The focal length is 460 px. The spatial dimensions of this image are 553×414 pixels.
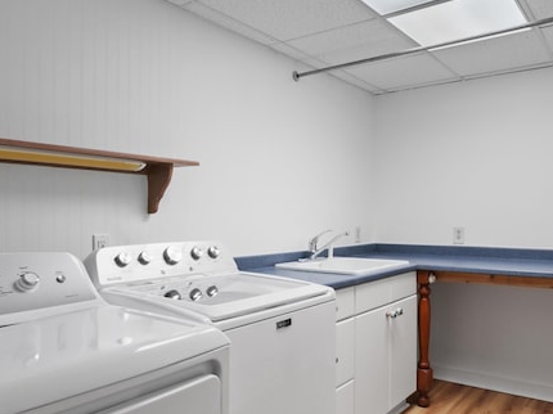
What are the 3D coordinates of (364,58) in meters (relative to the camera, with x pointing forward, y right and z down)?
(2.80, 0.54, -0.90)

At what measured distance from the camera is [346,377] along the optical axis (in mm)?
2117

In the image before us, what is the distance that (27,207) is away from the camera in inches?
68.4

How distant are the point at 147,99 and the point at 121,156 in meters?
0.43

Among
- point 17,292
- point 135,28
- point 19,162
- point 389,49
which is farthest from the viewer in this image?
point 389,49

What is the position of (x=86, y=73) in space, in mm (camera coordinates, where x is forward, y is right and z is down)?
(1895, -723, -511)

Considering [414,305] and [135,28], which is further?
[414,305]

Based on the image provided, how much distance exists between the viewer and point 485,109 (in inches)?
120

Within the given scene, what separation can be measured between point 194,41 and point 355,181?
1.58 m

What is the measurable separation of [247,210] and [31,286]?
129 centimetres

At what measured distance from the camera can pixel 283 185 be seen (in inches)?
109

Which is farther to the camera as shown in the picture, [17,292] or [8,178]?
[8,178]

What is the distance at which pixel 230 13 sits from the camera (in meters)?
2.24

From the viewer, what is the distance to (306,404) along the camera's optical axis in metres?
1.57

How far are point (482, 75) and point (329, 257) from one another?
159 cm

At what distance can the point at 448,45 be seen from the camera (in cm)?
237

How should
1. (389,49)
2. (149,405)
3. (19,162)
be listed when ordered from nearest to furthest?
(149,405)
(19,162)
(389,49)

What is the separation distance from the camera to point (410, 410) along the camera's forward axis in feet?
8.71

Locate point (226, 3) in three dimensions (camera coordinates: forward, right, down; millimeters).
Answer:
(2138, -213, -909)

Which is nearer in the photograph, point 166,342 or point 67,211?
point 166,342

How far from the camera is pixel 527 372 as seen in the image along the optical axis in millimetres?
2810

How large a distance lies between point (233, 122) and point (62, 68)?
859mm

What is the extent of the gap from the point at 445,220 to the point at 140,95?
7.18 feet
